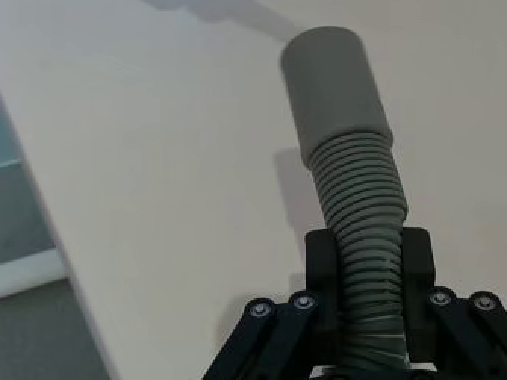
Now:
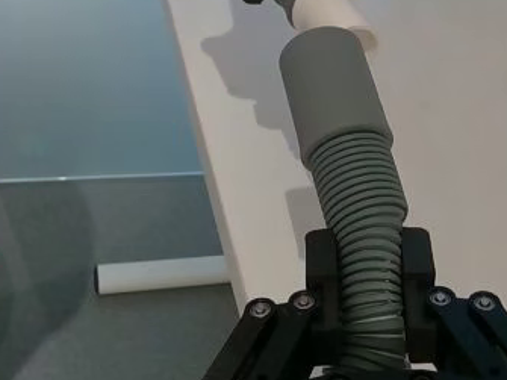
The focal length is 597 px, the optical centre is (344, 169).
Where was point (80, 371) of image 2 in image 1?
out of view
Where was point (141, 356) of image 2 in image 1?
[56, 353]
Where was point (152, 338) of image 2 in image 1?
[64, 332]
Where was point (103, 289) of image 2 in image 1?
out of view
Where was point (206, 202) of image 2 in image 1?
hidden
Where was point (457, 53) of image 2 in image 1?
out of view
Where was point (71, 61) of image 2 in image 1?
out of view
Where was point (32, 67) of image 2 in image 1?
out of view
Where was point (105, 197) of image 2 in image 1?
out of view
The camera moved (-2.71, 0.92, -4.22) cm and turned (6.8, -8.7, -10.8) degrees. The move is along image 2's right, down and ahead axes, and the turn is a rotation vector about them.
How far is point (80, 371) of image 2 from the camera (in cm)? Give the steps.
In image 1: out of view, so can't triangulate
Estimated depth ≈ 100.1 cm
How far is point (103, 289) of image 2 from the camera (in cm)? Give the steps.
In image 1: out of view, so can't triangulate
Estimated depth ≈ 109.7 cm
